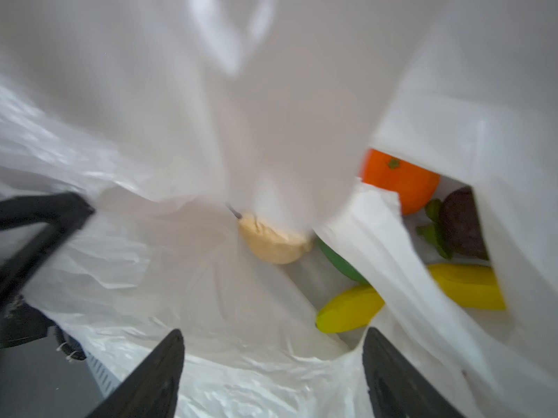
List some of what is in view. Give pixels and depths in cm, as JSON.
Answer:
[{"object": "long yellow banana", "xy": [349, 309], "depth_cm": 20.9}]

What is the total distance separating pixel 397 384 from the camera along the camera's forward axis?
0.07 metres

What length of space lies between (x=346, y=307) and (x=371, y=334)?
12.9 cm

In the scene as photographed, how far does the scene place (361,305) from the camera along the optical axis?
0.21 metres

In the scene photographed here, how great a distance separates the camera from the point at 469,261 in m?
0.20

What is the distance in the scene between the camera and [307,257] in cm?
27.1

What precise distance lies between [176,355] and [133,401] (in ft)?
0.08

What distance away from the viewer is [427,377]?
0.16 metres

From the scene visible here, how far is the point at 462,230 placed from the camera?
18.5 centimetres

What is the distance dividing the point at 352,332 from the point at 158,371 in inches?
7.93

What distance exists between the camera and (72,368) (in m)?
0.40

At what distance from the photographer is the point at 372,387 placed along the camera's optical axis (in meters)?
0.09

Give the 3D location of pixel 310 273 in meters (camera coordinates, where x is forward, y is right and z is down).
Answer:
(0.266, 0.036, 0.068)

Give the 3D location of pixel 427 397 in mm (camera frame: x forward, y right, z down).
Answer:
(62, 39, 46)
